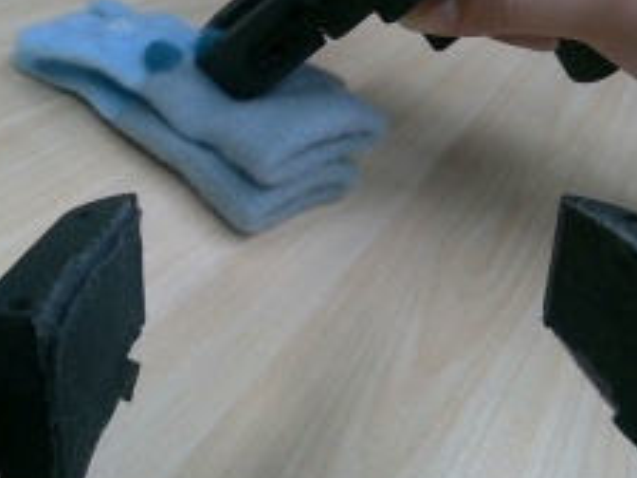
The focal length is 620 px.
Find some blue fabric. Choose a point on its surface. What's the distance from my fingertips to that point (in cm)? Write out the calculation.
Where the fingertips would meet: at (345, 237), depth ≈ 11.4 cm
Blue fabric: at (260, 152), depth ≈ 19.2 cm
Ahead = object depth - fingertip depth = 19.2 - 11.4 = 7.8 cm
Right of the fingertips ≈ -2.0 cm
Down from the fingertips ≈ -2.1 cm
Distance = √(ahead² + right² + down²) = √(7.8² + (-2.0)² + (-2.1)²) = 8.3 cm
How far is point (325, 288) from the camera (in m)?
0.20
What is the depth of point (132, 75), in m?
0.21
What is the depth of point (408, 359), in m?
0.18
